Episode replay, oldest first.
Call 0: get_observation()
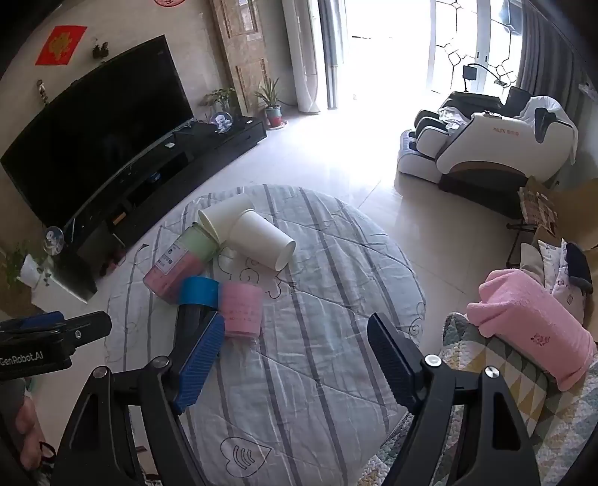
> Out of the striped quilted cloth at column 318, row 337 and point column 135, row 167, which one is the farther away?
point column 135, row 167
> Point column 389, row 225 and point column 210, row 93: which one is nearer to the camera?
point column 389, row 225
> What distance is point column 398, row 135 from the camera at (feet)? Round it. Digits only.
6
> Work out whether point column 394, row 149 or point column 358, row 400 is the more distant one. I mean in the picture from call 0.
point column 394, row 149
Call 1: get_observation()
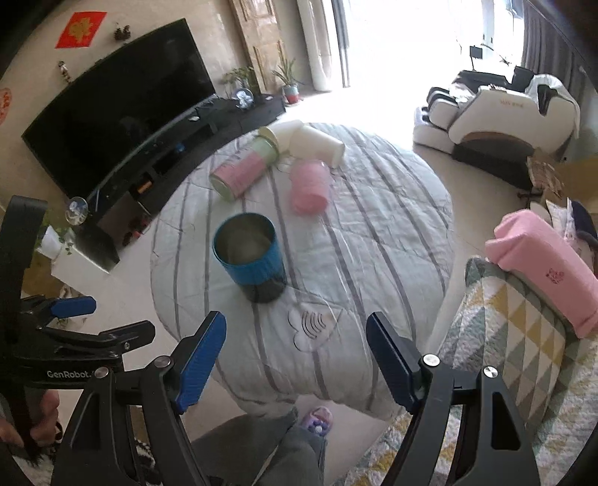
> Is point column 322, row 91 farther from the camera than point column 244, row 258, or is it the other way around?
point column 322, row 91
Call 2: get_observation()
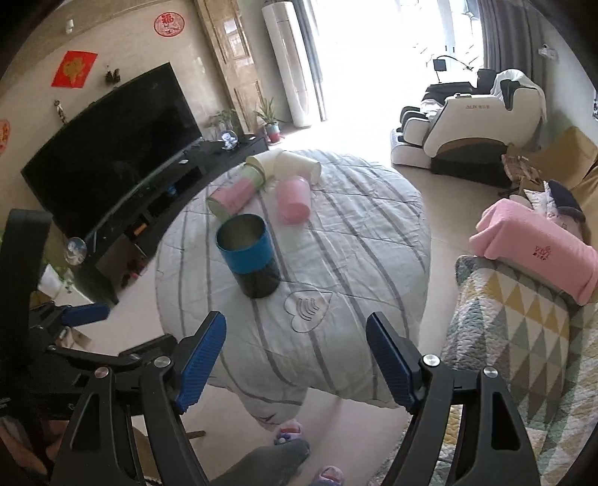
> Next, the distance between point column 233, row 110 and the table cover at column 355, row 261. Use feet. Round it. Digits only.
8
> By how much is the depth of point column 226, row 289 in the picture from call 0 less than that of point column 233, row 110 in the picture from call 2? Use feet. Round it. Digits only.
5
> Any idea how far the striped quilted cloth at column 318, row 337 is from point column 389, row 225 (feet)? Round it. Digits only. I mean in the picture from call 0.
4
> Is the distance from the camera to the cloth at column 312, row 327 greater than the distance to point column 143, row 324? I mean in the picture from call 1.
yes
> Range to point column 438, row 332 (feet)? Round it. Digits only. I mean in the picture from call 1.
3
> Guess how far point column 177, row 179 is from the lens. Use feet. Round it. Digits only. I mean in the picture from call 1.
5
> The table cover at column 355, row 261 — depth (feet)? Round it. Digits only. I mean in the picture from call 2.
1
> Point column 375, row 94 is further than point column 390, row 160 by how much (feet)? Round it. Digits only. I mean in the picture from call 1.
5
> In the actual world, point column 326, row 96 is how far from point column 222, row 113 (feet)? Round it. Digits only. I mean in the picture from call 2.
5
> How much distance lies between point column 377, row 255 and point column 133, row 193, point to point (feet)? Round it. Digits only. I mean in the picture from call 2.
6
